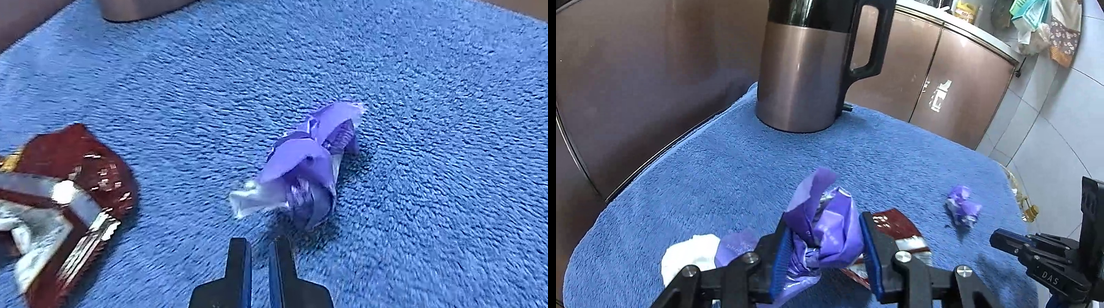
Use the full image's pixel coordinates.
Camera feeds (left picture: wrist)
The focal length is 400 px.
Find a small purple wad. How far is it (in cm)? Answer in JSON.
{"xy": [310, 165], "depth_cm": 14.9}
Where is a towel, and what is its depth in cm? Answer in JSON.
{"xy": [459, 152], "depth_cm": 17.7}
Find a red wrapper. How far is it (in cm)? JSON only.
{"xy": [50, 204], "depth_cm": 16.8}
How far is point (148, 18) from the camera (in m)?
0.35
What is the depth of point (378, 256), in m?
0.15
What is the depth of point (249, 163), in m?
0.20
